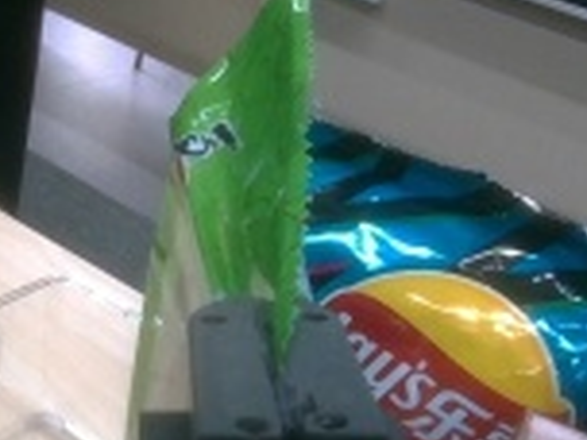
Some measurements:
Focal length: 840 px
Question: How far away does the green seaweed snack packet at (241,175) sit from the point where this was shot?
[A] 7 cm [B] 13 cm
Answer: B

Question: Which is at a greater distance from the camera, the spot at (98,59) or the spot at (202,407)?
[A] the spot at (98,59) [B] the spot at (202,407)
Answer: A

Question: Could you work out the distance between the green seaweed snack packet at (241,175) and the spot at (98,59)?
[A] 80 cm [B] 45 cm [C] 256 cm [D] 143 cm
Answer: C

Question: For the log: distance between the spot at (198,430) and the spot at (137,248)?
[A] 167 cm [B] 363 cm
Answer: A

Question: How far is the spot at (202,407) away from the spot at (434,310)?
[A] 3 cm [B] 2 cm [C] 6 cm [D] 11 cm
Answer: D

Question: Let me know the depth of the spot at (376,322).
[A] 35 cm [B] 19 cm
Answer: B

